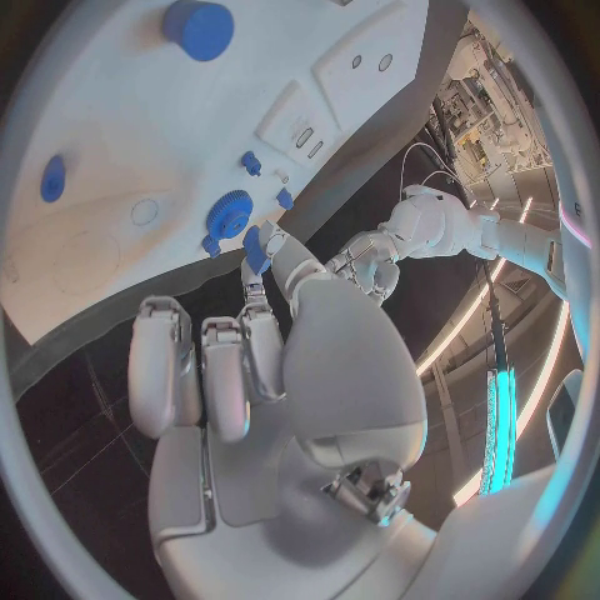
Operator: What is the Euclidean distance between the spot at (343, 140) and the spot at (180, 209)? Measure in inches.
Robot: 9.4 in.
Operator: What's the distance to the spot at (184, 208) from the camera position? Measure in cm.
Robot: 12.8 cm.
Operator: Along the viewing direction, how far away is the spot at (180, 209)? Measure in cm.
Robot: 12.5 cm.
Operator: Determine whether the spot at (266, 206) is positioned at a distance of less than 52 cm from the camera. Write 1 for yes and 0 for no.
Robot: 1
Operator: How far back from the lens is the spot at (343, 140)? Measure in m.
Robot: 0.211 m.
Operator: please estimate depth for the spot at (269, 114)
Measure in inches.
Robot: 4.2 in.
